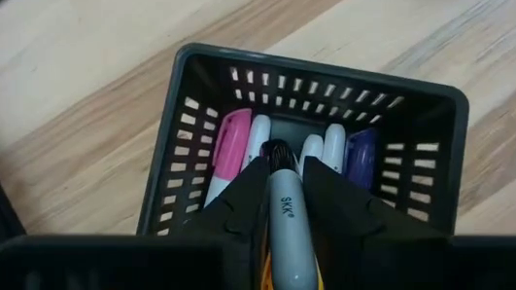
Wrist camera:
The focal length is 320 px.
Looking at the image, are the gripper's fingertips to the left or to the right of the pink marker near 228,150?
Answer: right
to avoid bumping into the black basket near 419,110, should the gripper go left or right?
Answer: left
